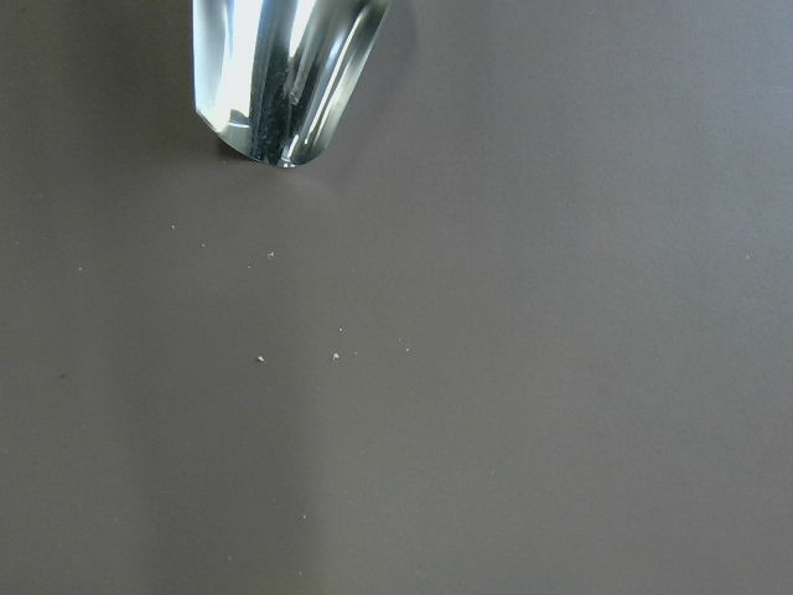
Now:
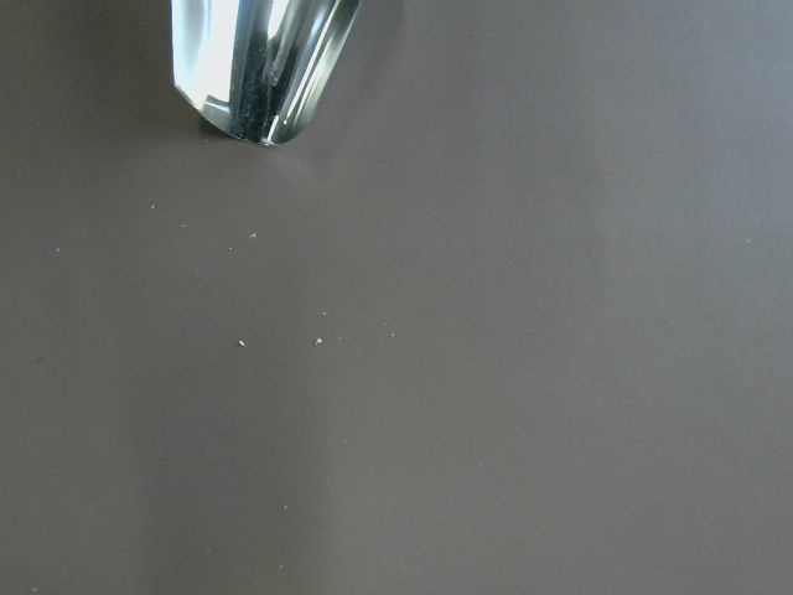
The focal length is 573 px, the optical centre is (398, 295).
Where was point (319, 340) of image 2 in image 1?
[335, 355]
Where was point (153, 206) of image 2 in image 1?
[172, 225]
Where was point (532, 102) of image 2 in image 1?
[541, 124]
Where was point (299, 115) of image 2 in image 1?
[319, 137]
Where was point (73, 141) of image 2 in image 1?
[93, 162]
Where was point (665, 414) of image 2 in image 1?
[669, 424]
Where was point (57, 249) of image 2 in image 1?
[78, 268]
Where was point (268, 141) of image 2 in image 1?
[287, 163]
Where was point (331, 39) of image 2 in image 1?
[350, 60]
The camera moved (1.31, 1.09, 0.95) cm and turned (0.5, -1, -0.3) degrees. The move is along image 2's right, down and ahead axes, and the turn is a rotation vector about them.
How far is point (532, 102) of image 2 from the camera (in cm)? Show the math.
Same point in image 1: (541, 124)
Lens distortion: small
Corrected for the turn = (541, 124) rotated by (-0.5, 1, 0.3) degrees = (552, 129)
Parallax in y = 129 - 102 = 27 px
Pixels from centre = 129 - 295 = -166 px
Depth = (focal length * move down - pixels from centre * move ahead) / parallax = (573 * 1.09 - (-166) * 0.95) / 27 = (624.57 - (-157.7)) / 27 = 782.27 / 27 = 29.0 cm
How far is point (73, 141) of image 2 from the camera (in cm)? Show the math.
Same point in image 1: (93, 162)
Lens distortion: small
Corrected for the turn = (93, 162) rotated by (-0.5, 1, 0.3) degrees = (107, 167)
Parallax in x = 107 - 73 = 34 px
Pixels from centre = 107 - 398 = -291 px
Depth = (focal length * move right - pixels from centre * move ahead) / parallax = (573 * 1.31 - (-291) * 0.95) / 34 = (750.63 - (-276.45)) / 34 = 1027.08 / 34 = 30.2 cm
